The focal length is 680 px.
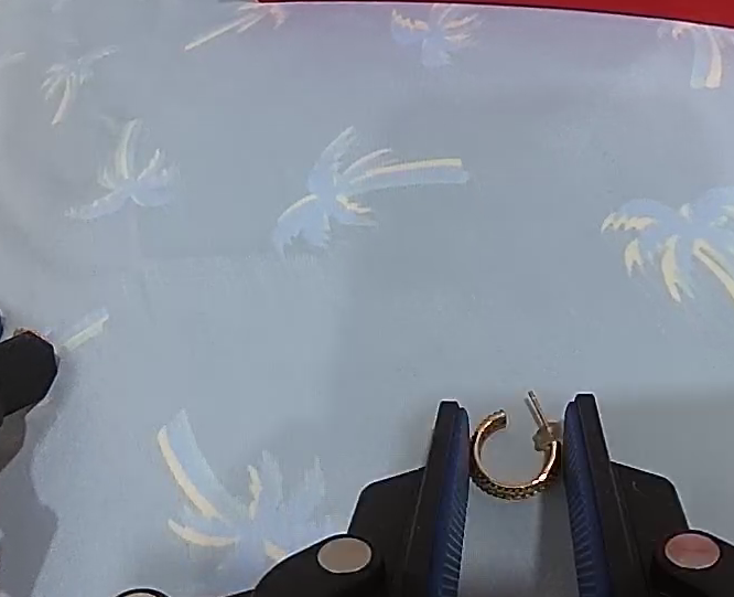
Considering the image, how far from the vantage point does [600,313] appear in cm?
13.9

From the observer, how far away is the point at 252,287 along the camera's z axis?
0.171 meters

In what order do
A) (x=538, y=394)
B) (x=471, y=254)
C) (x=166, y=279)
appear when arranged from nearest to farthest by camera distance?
(x=538, y=394), (x=471, y=254), (x=166, y=279)

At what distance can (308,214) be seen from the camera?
0.181 meters

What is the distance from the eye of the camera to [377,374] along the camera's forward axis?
0.146m

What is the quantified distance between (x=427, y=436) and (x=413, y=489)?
36 millimetres

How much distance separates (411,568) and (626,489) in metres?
0.033

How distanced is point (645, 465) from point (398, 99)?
0.131 metres

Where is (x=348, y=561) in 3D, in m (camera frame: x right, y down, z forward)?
(-0.003, 0.032, 0.081)

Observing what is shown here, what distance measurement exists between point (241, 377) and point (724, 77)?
0.512 feet

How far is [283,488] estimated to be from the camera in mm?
136

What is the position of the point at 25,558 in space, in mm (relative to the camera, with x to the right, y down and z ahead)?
(-85, 62, 141)

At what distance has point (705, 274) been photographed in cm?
13.7

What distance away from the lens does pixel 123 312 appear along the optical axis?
0.178m

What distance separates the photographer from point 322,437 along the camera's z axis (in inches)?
5.54

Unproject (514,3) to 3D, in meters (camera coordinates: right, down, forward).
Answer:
(0.048, -0.102, 0.216)

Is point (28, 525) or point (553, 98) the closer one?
point (28, 525)

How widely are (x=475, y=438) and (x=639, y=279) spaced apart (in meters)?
0.051

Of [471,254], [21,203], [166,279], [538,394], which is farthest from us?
[21,203]

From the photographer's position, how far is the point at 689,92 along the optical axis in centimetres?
17.2

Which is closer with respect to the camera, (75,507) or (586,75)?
(75,507)

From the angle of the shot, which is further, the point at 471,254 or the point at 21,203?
the point at 21,203

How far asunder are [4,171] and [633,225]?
0.761ft
